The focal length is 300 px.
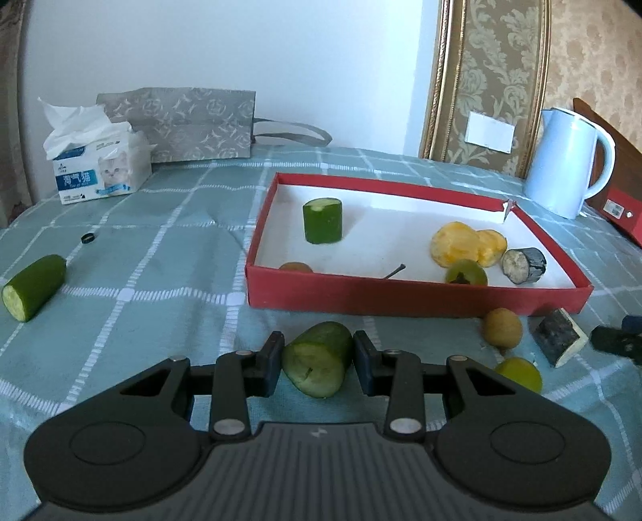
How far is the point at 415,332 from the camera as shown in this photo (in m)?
0.190

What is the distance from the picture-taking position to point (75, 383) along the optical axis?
121 mm

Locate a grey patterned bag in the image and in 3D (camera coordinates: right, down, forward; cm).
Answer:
(181,124), at (-22.2, -23.1, 41.0)

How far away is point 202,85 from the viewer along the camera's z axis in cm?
62.0

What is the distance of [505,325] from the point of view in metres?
0.170

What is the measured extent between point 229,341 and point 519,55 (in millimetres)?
974

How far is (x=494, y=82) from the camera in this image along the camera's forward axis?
23.51 inches

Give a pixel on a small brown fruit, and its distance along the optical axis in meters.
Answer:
(502, 326), 0.171 meters

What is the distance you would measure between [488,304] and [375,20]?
76.3cm

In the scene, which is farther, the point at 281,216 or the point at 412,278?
the point at 281,216

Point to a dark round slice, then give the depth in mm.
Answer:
(523, 265), 232 mm

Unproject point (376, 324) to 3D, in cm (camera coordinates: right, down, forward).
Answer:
(3.8, 3.7, 19.4)

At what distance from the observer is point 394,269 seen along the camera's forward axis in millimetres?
244

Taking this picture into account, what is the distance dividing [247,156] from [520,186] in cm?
63.1

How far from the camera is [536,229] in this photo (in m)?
0.294

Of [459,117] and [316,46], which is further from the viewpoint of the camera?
[459,117]

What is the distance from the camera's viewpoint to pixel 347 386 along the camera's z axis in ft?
0.493

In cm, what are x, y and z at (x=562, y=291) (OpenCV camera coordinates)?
(20.2, 2.0, 18.9)

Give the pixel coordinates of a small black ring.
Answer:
[87,238]

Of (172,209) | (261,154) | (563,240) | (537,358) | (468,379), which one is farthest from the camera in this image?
(261,154)

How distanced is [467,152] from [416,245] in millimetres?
608

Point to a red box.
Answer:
(620, 209)

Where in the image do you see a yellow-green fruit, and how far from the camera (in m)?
(519,373), 0.128 m
